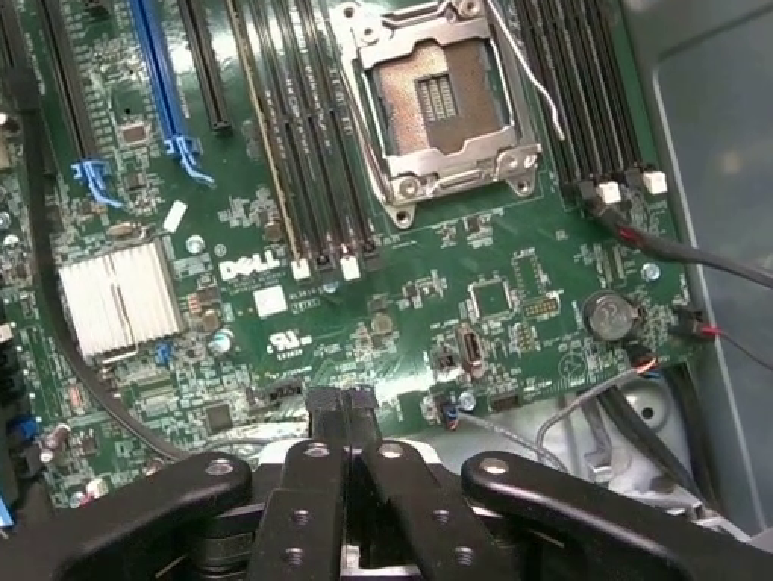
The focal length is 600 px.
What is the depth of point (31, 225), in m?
0.26
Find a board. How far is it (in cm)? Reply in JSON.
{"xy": [494, 263], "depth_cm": 26.9}
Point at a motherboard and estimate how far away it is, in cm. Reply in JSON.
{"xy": [337, 94], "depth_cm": 26.6}
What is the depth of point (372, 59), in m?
0.26
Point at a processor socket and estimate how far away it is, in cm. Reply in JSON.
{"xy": [438, 102], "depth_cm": 26.5}
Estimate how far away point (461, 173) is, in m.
0.26
